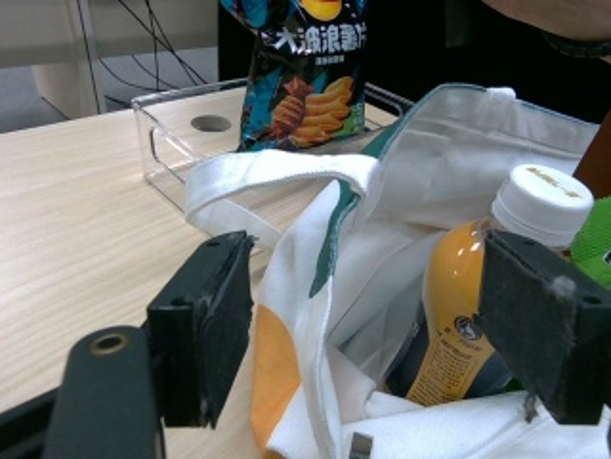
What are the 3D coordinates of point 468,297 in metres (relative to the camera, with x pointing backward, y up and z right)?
(-0.157, -0.026, 0.063)

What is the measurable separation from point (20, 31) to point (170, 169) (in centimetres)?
132.1

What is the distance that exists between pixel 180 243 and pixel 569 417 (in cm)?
31.3

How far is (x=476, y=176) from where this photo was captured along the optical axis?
317 mm

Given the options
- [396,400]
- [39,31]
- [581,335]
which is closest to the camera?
[581,335]

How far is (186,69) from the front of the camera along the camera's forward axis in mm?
1892

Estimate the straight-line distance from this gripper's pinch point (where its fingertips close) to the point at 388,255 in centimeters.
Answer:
23.3

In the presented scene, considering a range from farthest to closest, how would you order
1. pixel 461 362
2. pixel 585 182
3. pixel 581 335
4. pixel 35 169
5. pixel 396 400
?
pixel 35 169
pixel 585 182
pixel 396 400
pixel 461 362
pixel 581 335

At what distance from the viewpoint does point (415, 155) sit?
0.973 ft

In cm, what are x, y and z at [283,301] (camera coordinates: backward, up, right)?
(-21.9, -3.8, -1.1)

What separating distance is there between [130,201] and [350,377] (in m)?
0.266

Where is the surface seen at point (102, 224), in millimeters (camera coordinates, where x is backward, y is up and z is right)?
(-353, 4, -167)

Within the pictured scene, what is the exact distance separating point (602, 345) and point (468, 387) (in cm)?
12.7

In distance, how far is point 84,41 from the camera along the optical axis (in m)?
1.482

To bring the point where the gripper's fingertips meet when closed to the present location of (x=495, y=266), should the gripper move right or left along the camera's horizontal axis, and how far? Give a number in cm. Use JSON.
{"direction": "right", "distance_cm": 2.6}

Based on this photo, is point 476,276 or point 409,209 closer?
point 476,276

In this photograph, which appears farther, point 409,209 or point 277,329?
point 409,209

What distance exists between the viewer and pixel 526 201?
0.455 feet

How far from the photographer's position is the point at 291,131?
413 millimetres

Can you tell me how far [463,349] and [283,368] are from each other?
8.5cm

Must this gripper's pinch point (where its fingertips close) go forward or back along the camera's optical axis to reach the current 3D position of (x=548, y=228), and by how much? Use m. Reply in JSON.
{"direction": "forward", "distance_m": 0.026}

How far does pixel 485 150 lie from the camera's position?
0.306 meters

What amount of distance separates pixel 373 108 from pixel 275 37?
0.295 metres

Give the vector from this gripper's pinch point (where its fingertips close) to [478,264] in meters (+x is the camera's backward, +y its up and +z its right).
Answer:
(-0.044, -0.006, 0.050)

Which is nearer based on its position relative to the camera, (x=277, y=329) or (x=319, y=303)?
(x=319, y=303)

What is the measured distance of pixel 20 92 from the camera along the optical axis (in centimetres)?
198.3

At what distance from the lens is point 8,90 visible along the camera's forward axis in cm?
197.7
